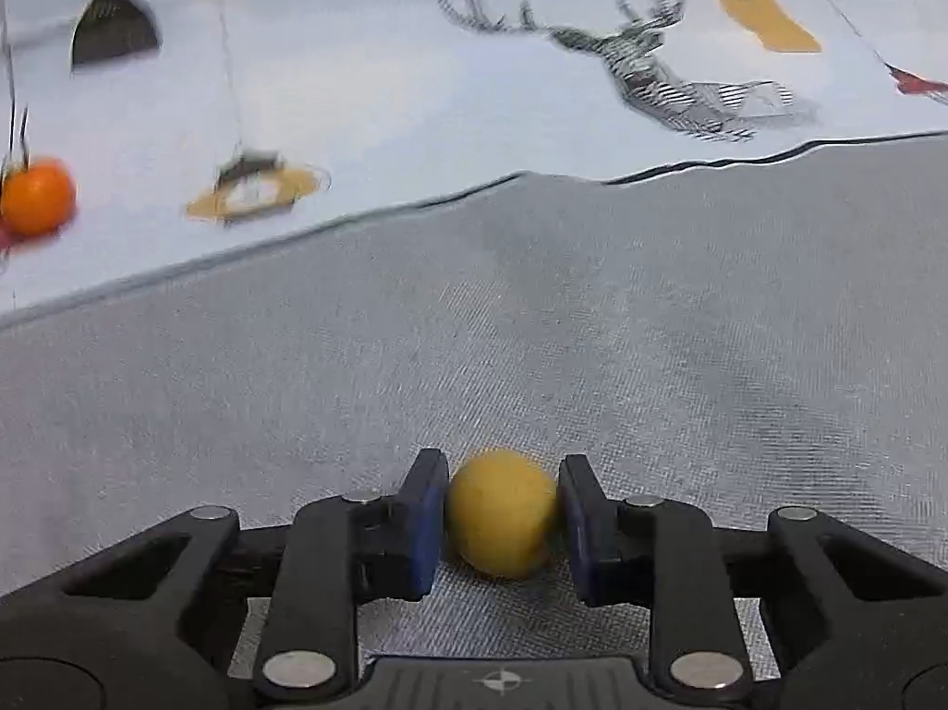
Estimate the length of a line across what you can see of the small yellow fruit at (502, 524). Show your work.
Physical size ≈ 2.6 cm
Opposite edges: (502, 449), (502, 577)
Size in pixels = 577 − 449 = 128 px
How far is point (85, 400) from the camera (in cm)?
18.2
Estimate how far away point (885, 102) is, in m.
0.409
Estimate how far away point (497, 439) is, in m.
0.174
